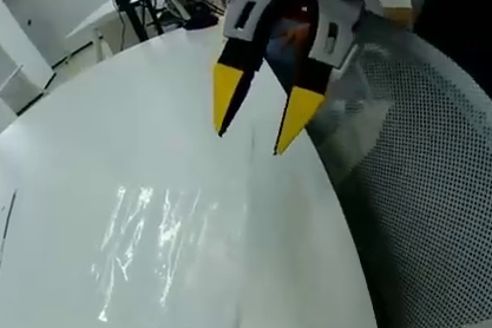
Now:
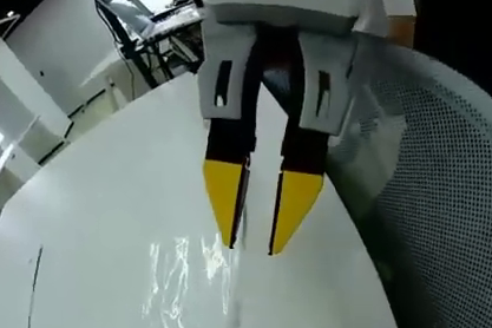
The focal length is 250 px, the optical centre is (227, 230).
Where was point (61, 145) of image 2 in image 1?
[41, 96]
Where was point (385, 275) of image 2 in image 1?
[359, 245]
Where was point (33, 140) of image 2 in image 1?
[13, 91]
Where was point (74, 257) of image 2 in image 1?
[48, 205]
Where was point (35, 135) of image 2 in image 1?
[16, 85]
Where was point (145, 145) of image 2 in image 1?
[130, 95]
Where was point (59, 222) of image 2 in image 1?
[34, 169]
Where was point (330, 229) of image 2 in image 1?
[310, 192]
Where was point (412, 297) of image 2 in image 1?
[384, 270]
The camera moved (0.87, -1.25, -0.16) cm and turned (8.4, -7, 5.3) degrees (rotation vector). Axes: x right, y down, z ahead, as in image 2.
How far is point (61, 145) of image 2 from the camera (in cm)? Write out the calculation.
In image 1: (41, 96)
Lens distortion: too large to triangulate
Depth by eye ~ 339.2 cm
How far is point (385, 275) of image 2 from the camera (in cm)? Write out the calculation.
In image 1: (359, 245)
Lens distortion: too large to triangulate
Depth by eye ~ 23.5 cm
